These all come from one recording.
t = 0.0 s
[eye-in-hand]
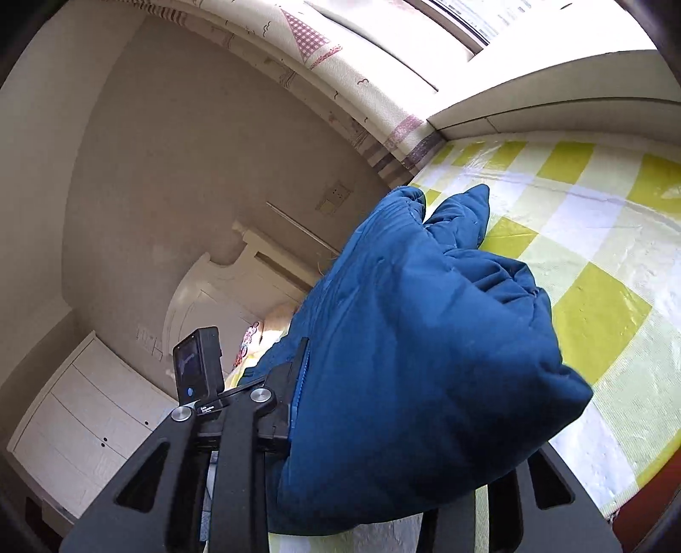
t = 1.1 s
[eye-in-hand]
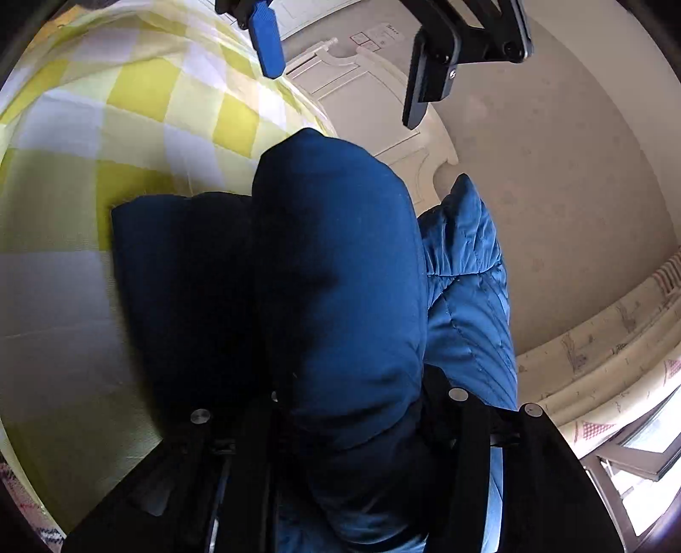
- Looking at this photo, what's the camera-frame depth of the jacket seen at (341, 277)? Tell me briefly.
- Estimated at 0.07 m.
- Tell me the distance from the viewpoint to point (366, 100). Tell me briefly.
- Roughly 1.21 m.
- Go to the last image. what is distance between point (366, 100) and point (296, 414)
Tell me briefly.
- About 1.56 m, straight-line.
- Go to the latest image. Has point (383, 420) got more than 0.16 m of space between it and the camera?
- no
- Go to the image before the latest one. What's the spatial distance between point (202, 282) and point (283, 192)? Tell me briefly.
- approx 0.71 m
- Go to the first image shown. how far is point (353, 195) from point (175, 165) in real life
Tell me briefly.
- Estimated: 1.01 m.
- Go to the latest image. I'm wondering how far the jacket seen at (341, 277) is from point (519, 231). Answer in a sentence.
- It's about 1.33 m.
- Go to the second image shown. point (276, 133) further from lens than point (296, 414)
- yes
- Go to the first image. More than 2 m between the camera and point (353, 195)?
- no
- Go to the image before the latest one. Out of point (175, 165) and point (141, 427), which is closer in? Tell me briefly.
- Closer: point (175, 165)
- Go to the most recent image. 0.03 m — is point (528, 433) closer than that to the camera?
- no
